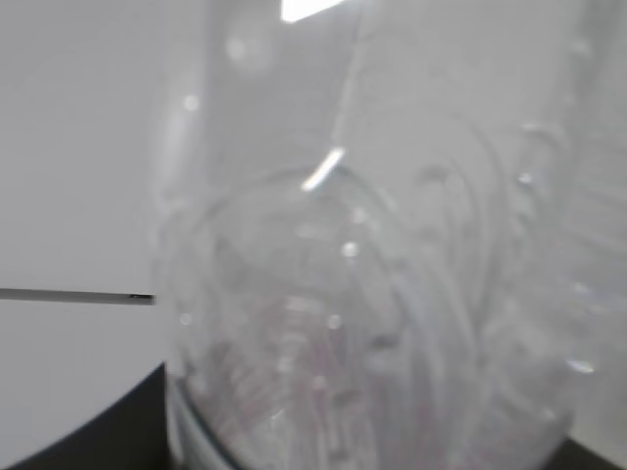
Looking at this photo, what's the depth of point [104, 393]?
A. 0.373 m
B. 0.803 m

A

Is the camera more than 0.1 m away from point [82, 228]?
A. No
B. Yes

B

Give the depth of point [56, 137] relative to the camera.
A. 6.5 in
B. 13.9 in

B

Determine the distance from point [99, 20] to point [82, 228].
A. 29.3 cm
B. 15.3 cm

B

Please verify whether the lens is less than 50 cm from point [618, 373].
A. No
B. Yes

B

